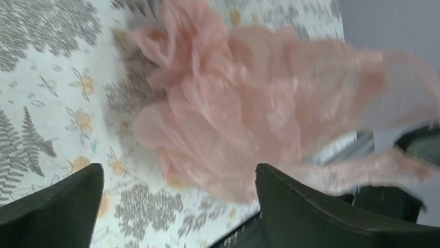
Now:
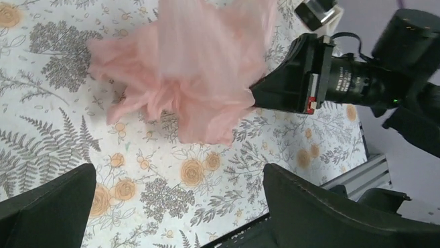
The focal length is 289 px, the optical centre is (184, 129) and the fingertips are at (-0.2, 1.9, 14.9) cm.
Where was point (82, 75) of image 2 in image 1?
[19, 44]
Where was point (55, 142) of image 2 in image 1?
out of view
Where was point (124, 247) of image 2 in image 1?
out of view
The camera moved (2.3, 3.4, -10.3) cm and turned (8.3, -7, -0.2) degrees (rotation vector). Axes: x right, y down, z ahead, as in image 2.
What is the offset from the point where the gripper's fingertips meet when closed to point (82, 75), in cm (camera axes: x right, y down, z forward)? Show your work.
Match in image 1: (19, 44)
Lens distortion: small
Corrected for the turn = (19, 44) rotated by (-8.3, 7, 0.2) degrees = (67, 91)
Shift in y = 91 − 75 = 16 px
Pixels from centre = 91 − 129 = -38 px
Depth = (focal length × move down − pixels from centre × move ahead) ÷ shift = (289 × 3.4 − (-38) × (-10.3)) ÷ 16 = (982.6 − 391.4) ÷ 16 = 591.2 ÷ 16 = 37.0 cm
Right of the camera ≈ -13.3 cm
Down from the camera ≈ -7.0 cm
From the fingertips = (right, down, depth) − fingertips = (-13.3, -7.0, 37.0) − (-0.2, 1.9, 14.9) = (-13.1, -8.9, 22.1) cm
Between the fingers? no
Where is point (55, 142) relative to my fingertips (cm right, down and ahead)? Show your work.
Match in image 1: out of view, so can't triangulate
Depth ≈ 33.8 cm
Right of the camera = (x − centre x) × depth ÷ focal length = (55 − 184) × 33.8 ÷ 289 = -15.1 cm
Down from the camera = (y − centre y) × depth ÷ focal length = (142 − 129) × 33.8 ÷ 289 = 1.5 cm
From the fingertips = (right, down, depth) − fingertips = (-15.1, 1.5, 33.8) − (-0.2, 1.9, 14.9) = (-14.9, -0.4, 18.9) cm
Between the fingers? no
